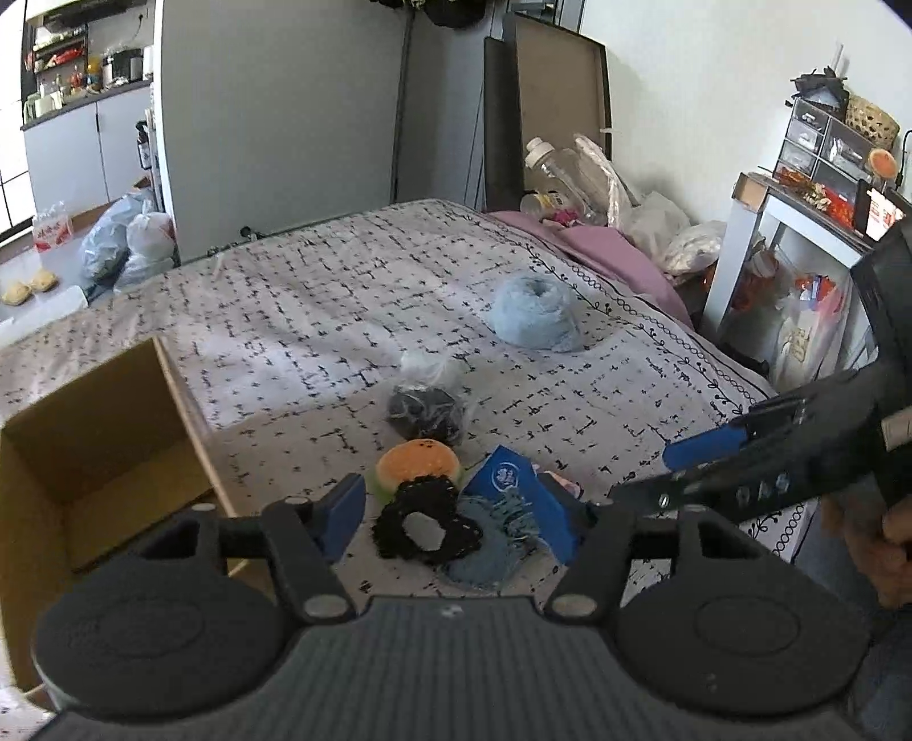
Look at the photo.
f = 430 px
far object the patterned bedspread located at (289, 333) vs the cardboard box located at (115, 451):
patterned bedspread
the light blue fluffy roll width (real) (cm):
8.4
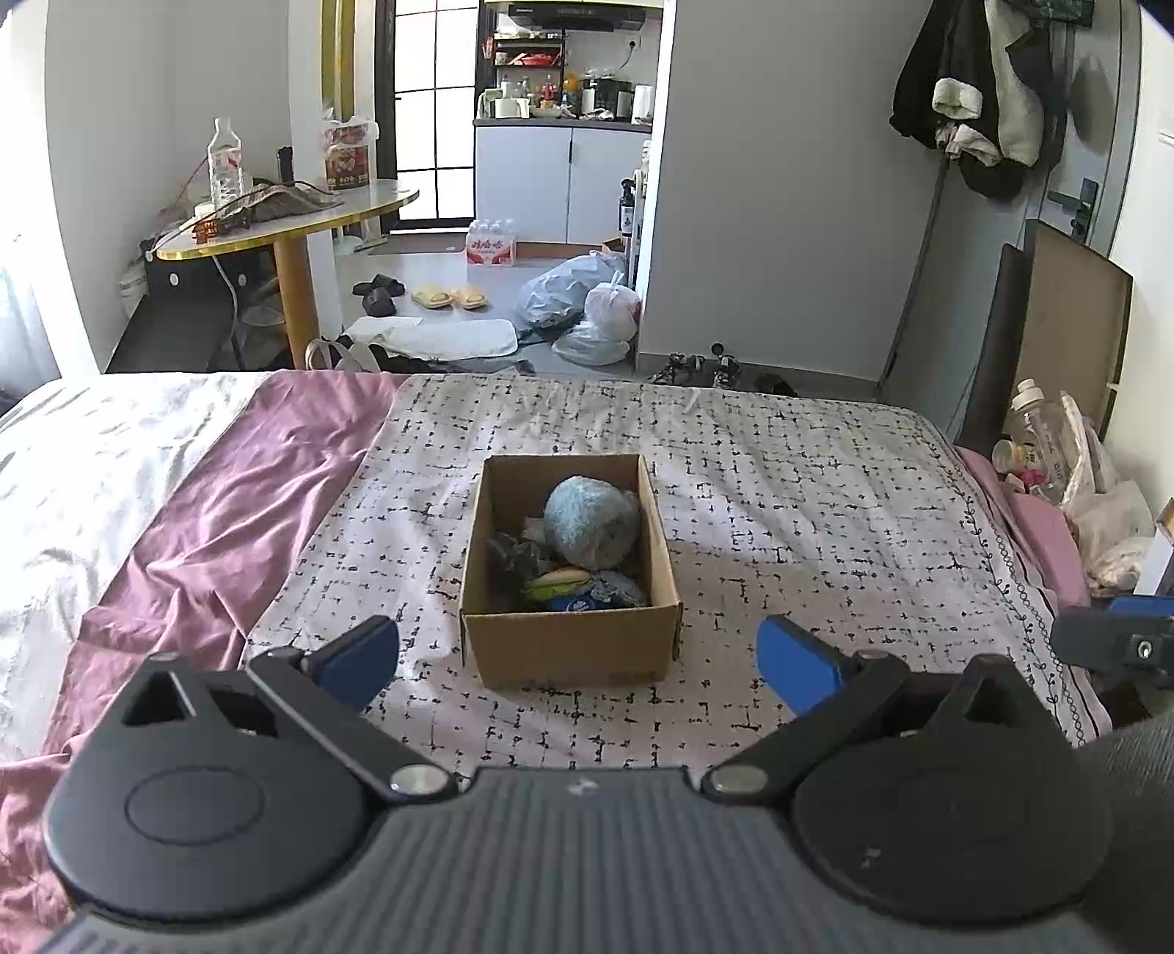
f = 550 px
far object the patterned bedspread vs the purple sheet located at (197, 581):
patterned bedspread
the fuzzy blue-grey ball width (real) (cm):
9.1
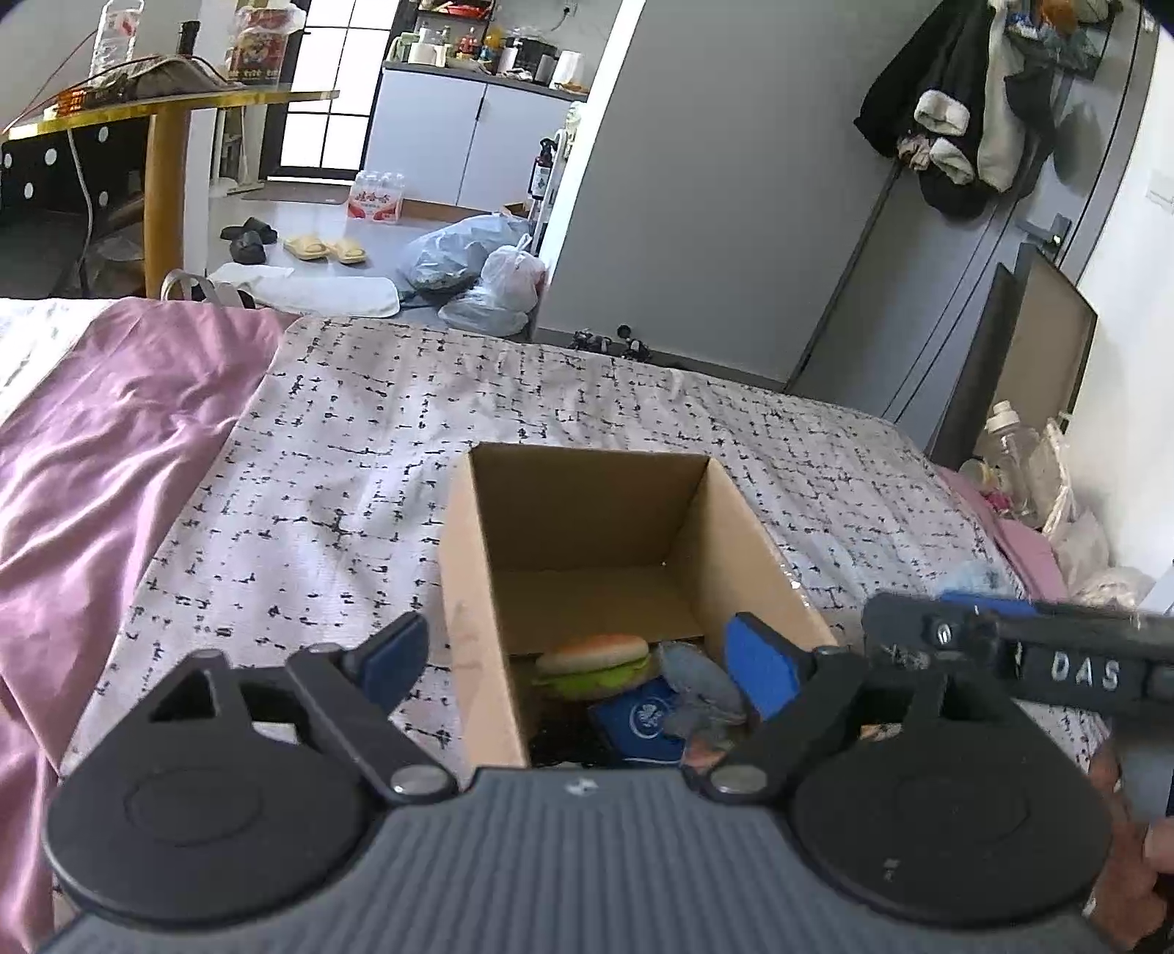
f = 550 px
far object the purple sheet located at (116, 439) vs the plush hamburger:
purple sheet
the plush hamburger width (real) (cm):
3.3
